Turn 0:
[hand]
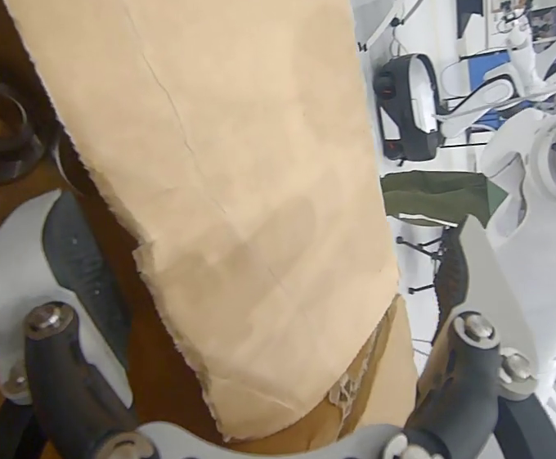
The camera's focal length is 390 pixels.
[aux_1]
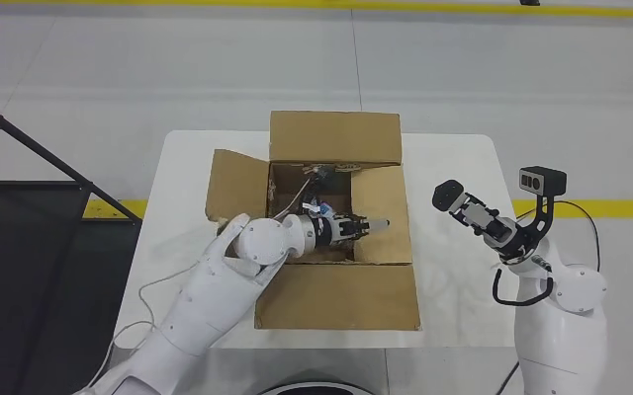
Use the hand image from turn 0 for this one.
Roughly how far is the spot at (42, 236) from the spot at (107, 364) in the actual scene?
1.3 in

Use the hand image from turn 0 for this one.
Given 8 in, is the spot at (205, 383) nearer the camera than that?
yes

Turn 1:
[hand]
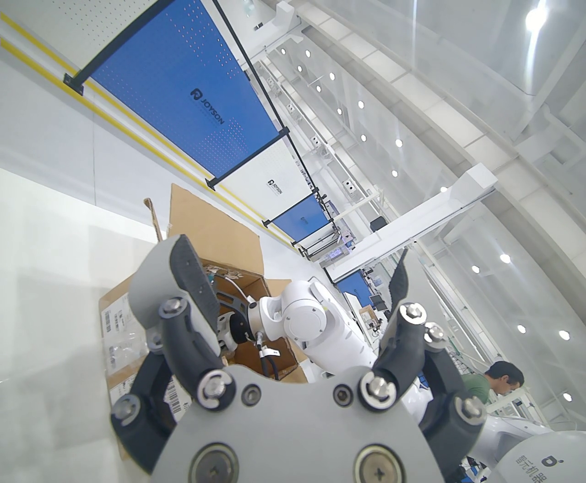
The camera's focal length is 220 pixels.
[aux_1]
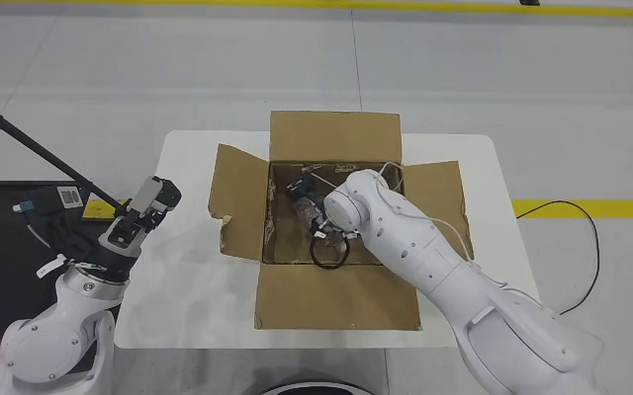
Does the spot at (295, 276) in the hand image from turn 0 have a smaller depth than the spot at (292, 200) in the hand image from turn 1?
yes

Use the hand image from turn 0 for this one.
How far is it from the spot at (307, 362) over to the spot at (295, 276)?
1.5 in

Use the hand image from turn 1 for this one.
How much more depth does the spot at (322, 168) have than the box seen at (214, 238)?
248.6 in

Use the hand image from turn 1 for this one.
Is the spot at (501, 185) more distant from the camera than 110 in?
yes

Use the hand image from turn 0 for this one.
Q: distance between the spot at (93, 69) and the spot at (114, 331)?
2.5 in

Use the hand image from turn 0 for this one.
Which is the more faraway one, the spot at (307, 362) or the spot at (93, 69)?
the spot at (307, 362)

